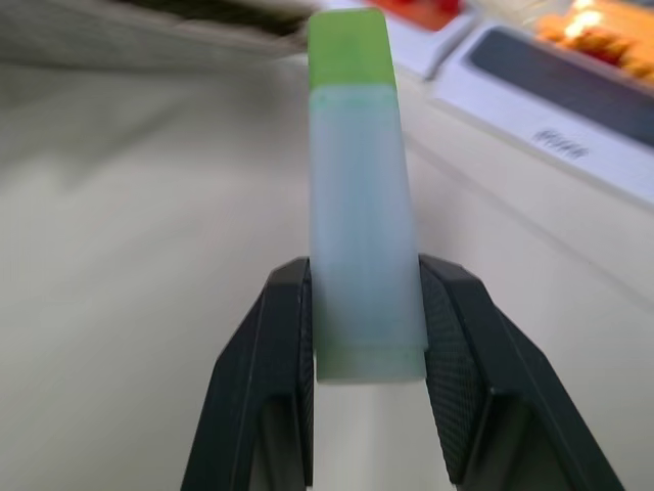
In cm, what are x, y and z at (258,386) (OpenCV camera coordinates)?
(-1.0, 2.1, 6.1)

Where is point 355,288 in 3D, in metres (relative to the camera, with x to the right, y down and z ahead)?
(0.007, 0.009, 0.084)

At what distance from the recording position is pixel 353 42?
0.110 metres

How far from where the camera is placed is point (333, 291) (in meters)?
0.085

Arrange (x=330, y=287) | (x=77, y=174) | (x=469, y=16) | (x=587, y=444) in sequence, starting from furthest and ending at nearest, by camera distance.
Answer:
1. (x=469, y=16)
2. (x=77, y=174)
3. (x=330, y=287)
4. (x=587, y=444)

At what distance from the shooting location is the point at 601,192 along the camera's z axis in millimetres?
249

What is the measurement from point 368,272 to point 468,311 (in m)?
0.024

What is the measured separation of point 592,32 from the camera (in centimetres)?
29.2

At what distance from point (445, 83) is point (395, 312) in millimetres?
223

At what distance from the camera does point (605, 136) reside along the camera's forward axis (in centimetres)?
24.5

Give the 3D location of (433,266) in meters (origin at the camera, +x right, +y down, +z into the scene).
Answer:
(0.023, 0.004, 0.083)

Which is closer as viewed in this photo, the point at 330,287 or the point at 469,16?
the point at 330,287

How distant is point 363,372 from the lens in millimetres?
79

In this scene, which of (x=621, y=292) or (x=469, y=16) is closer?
(x=621, y=292)

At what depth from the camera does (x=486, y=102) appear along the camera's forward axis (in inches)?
10.03

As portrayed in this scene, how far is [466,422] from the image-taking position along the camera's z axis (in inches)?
2.48

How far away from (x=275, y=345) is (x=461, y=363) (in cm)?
3.0

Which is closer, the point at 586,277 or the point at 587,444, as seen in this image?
the point at 587,444

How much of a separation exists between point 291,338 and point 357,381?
2.2cm

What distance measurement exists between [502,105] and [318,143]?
0.202 meters

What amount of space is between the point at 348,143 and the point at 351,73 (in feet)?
0.073

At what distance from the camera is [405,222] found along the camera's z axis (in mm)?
91

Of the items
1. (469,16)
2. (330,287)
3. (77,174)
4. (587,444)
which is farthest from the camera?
(469,16)
